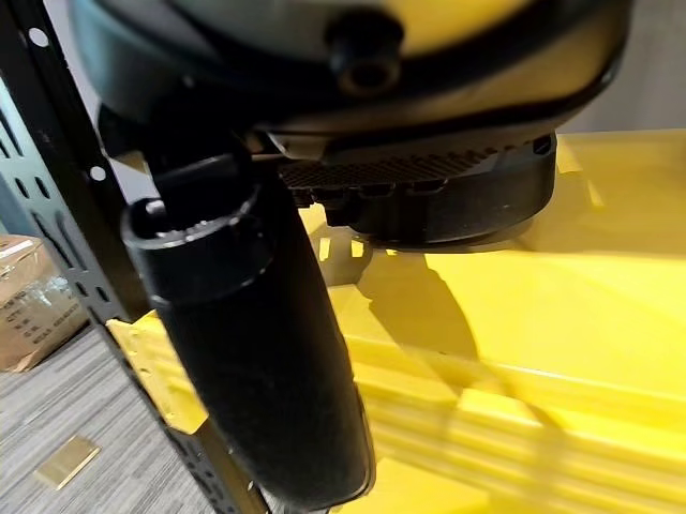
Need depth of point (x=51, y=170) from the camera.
About 17.7 centimetres

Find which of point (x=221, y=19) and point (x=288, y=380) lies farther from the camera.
Point (x=288, y=380)

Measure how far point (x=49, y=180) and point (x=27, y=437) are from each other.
About 115.5 centimetres

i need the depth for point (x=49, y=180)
About 17.8 centimetres

